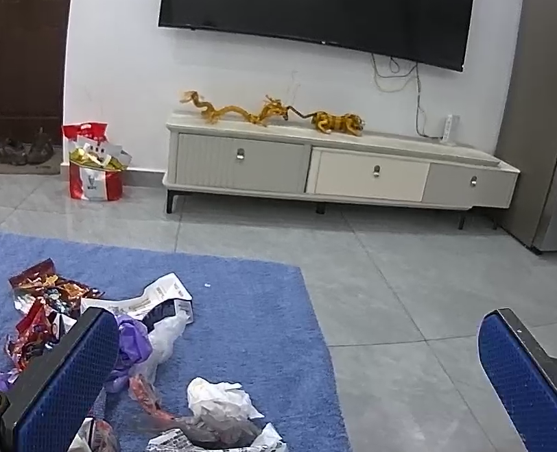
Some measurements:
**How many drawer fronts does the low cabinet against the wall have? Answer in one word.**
Three

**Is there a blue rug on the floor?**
Yes, there is a blue rug on the floor.

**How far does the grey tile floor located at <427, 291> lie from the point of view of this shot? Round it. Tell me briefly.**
The grey tile floor located at <427, 291> appears at a camera distance of 5 ft.

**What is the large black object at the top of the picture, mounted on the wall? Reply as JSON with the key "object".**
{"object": "television"}

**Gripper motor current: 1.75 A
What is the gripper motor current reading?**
It is 1.75 A.

